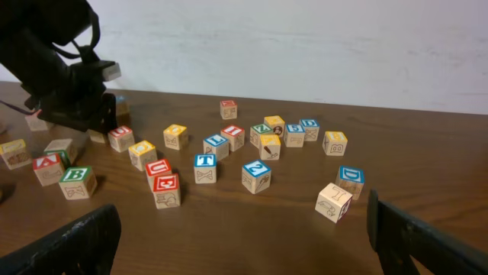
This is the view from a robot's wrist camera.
In the picture, is the block seen at (334, 198) further left or further right than the red-faced cube seen at (232, 133)? -> Right
Judging by the camera view, is the green-bordered cube seen at (78, 179) farther away than 0.2 meters from the gripper's fingertips, straight-line? Write 1 for yes and 0 for no. -> 1
To head to the green-bordered cube seen at (78, 179), should the red-faced cube seen at (232, 133) move down or up in the image? -> Down
Can you tell me whether moving the gripper 0.1 meters forward would leave its fingertips short of the block seen at (334, 198)? Write 1 for yes and 0 for no. -> 1
Given the block seen at (334, 198), is the red-faced cube seen at (232, 133) down or up from it in the picture? -> Up
